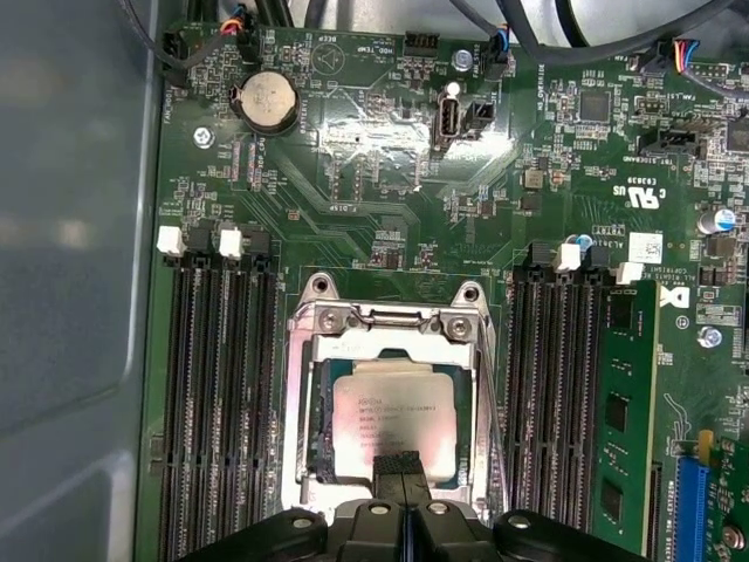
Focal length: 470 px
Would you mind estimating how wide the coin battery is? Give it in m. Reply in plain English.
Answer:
The coin battery is approximately 0.022 m in width.
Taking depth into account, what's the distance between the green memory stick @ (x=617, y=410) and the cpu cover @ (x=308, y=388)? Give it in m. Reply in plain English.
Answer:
Going straight from the green memory stick to the cpu cover covers 0.107 m.
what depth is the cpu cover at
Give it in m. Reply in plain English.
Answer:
The camera sees the cpu cover at a depth of 0.167 m.
